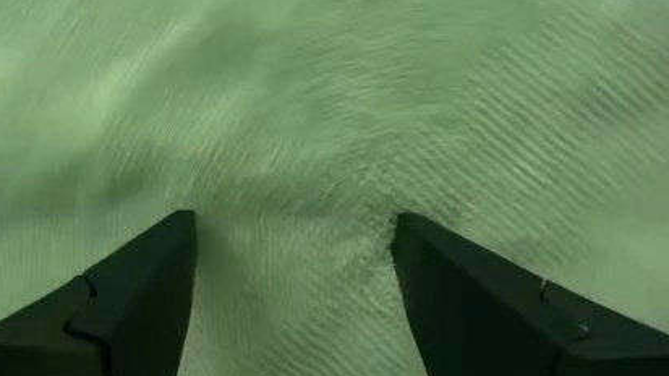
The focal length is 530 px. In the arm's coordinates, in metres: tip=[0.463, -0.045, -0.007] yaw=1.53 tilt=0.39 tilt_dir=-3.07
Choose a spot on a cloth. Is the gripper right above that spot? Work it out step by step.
Cloth: at (294, 227)
Going straight down, the gripper lands at: (307, 239)
Gap right in the image: about -0.003 m
Gap up in the image: about 0.003 m
Image right, in the arm's axes = (cos(yaw), sin(yaw)) = (cos(1.53), sin(1.53)) = (0.041, 0.999)
Image up, in the arm's axes = (-sin(yaw), cos(yaw)) = (-0.999, 0.041)
Move = gap right * image right + gap up * image up = -0.003 * (0.041, 0.999) + 0.003 * (-0.999, 0.041) = (-0.003, -0.003) m
Target = tip + move = (0.463, -0.045) + (-0.003, -0.003) = (0.460, -0.048) m
Distance to move = sqrt((-0.003)^2 + (-0.003)^2) = 0.004 m
Lined up (within 0.02 m)? 0.004 < 0.02, so yes
